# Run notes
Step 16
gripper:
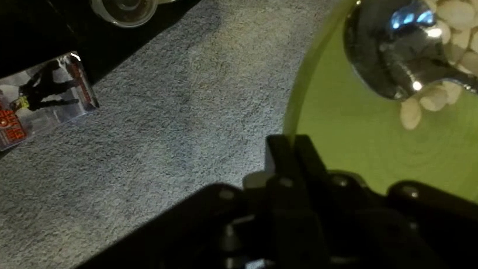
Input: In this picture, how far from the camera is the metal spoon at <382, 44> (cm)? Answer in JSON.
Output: {"result_cm": 19}
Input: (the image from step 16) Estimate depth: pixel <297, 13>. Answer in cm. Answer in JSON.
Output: {"result_cm": 146}
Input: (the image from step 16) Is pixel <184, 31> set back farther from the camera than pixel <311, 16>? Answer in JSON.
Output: {"result": false}
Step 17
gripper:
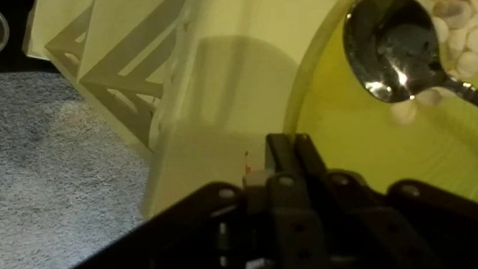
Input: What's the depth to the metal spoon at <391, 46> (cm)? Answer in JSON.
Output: {"result_cm": 19}
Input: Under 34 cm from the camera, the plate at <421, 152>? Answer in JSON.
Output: {"result": true}
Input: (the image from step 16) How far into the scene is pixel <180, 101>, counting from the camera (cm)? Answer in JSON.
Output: {"result_cm": 131}
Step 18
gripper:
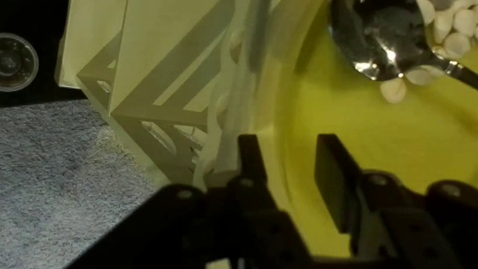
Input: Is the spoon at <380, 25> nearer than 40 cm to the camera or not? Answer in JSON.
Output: {"result": true}
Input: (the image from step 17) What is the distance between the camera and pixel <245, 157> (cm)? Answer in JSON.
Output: {"result_cm": 29}
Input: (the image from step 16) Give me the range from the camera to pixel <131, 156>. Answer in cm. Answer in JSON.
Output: {"result_cm": 126}
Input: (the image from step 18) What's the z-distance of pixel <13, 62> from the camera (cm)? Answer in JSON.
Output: {"result_cm": 66}
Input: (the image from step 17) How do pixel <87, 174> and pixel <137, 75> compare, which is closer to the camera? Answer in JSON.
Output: {"result": "pixel <137, 75>"}
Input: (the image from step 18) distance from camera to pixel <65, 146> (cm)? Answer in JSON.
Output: {"result_cm": 129}
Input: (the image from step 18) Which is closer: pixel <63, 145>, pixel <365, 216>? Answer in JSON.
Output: {"result": "pixel <365, 216>"}
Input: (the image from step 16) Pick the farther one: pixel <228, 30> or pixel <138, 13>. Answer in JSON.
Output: {"result": "pixel <228, 30>"}
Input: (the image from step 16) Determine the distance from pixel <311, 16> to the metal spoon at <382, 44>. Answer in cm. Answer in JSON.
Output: {"result_cm": 137}
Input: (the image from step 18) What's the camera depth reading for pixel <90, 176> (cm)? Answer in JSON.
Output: {"result_cm": 135}
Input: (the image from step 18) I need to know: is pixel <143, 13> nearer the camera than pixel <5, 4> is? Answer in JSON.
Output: {"result": true}
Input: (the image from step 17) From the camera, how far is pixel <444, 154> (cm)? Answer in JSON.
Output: {"result_cm": 24}
